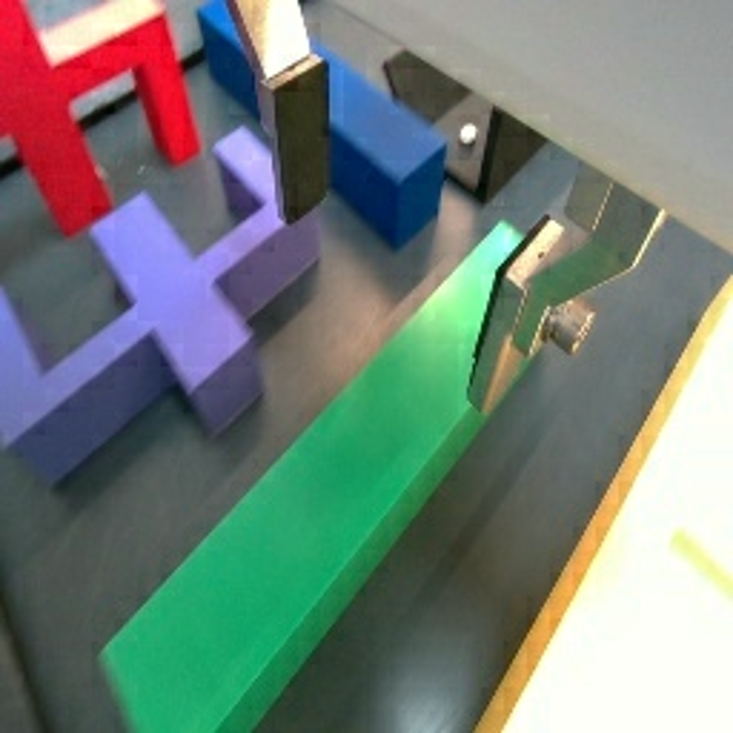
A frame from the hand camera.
**In this picture, how far from the camera is pixel (296,639)?**
about 0.141 meters

**How far away does pixel (47,167) sit from the point where this was shot?**
about 0.240 meters

**Checking: how far is pixel (138,221) from my camera right now?**
about 0.223 meters

**Tell me how far into the scene pixel (700,408) sits, measured from the camera.**
about 0.145 meters

**Kindly provide the distance between pixel (138,221) and pixel (700,408).**
about 0.244 meters

**Which is closer to the camera if you compare pixel (138,282) and pixel (511,657)?**
pixel (511,657)

**Camera-to-pixel (27,55) range?**
about 0.213 meters

